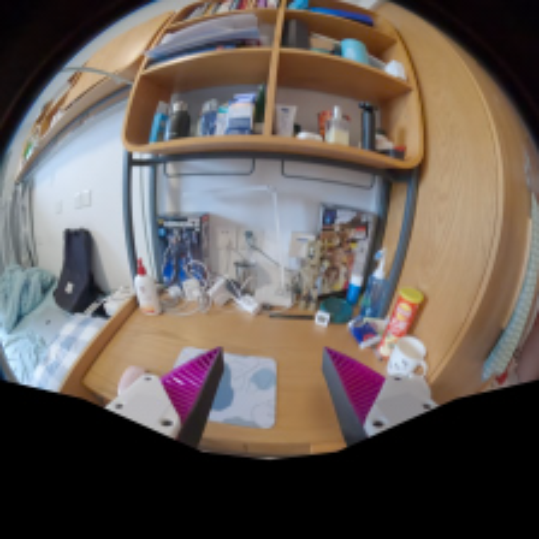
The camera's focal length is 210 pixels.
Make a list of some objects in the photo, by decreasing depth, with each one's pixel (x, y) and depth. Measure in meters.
- white power strip: [249, 304]; 0.713 m
- clear blue spray bottle: [371, 297]; 0.686 m
- white bottle with red cap: [147, 299]; 0.621 m
- red chip canister: [407, 304]; 0.451 m
- blue patterned mouse pad: [246, 391]; 0.435 m
- dark thermos bottle: [179, 123]; 0.434 m
- white mug: [407, 354]; 0.421 m
- dark thermos bottle: [369, 111]; 0.404 m
- white power strip: [145, 403]; 0.067 m

